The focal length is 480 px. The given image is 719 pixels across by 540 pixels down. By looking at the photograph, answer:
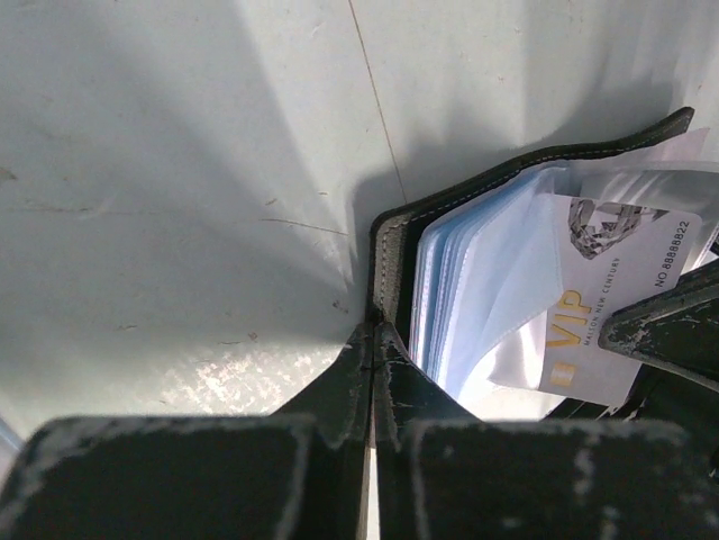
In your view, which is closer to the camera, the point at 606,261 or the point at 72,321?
the point at 72,321

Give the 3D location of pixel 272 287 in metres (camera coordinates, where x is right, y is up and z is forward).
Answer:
(-0.022, -0.004, 0.122)

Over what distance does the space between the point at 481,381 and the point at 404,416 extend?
11.6 centimetres

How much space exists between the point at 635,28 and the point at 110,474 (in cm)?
18.6

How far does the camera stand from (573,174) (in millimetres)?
158

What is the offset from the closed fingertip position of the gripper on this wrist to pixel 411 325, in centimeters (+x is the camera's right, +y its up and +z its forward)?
(1.2, 0.2, 0.0)

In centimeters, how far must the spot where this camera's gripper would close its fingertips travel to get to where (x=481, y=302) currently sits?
3.8

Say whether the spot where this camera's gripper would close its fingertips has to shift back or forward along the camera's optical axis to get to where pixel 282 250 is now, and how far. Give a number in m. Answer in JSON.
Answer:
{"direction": "back", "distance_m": 0.031}

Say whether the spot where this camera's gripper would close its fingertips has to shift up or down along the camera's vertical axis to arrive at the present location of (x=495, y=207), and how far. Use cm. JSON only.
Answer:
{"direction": "up", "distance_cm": 3.8}

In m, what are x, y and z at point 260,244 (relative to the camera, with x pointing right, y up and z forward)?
(-0.023, 0.006, 0.114)

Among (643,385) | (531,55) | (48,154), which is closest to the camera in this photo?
(48,154)

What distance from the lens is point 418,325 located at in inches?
5.83

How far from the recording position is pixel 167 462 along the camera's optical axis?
0.03 metres

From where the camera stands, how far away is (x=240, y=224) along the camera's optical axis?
109 millimetres

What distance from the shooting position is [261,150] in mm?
102

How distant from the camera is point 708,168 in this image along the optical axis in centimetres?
14.5

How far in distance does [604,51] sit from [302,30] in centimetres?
10.8

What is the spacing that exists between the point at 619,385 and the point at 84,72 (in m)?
0.20

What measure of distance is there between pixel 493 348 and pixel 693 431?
0.23 meters

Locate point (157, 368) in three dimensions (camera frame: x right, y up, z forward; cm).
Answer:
(-4.7, -2.3, 11.5)

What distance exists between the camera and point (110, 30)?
0.08 metres

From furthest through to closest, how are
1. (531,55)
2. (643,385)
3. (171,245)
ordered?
(643,385) → (531,55) → (171,245)

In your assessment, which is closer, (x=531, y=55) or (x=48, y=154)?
(x=48, y=154)

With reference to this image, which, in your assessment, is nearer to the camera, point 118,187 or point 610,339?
point 118,187

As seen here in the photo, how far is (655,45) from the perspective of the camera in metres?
0.16

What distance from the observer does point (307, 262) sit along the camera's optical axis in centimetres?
12.5

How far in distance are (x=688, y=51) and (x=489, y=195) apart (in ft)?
0.37
